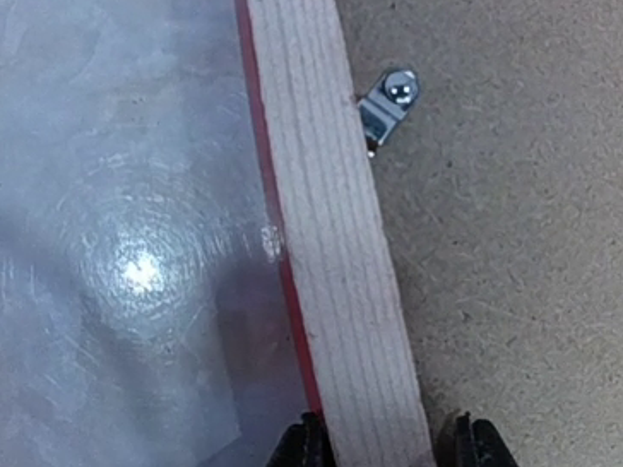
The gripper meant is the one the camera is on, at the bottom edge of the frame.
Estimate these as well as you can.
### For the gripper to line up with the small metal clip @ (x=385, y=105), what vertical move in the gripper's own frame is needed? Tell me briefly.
Looks like 4.2 centimeters up.

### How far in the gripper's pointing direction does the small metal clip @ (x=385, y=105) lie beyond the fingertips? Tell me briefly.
Still 5.0 centimeters.

